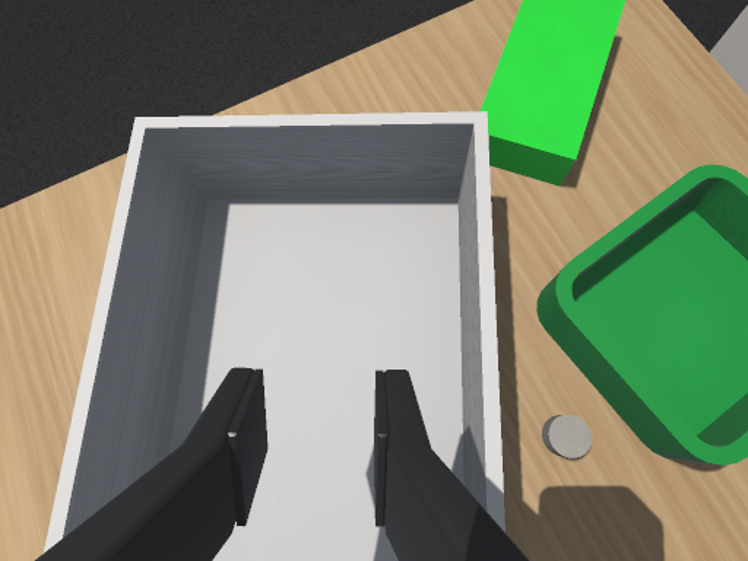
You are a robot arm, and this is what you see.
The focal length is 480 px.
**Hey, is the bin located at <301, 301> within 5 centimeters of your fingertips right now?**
no

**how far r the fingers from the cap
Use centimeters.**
12.9 centimeters

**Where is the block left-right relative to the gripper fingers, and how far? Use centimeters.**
right: 10.1 centimeters

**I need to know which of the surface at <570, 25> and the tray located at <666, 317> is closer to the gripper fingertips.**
the tray located at <666, 317>

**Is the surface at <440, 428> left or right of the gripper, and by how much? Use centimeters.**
right: 4.4 centimeters

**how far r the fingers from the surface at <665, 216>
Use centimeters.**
20.3 centimeters

